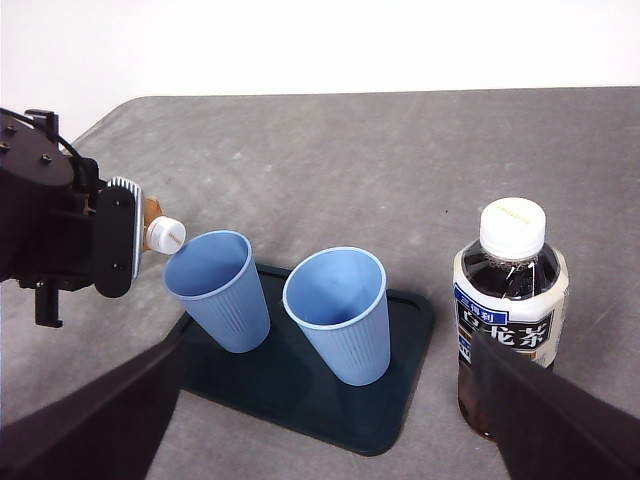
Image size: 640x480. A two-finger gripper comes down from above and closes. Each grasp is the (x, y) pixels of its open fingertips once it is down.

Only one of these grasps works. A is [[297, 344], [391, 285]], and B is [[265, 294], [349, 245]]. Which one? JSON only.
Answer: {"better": "A", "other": "slips"}

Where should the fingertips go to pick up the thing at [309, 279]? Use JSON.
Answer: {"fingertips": [[287, 323], [392, 288]]}

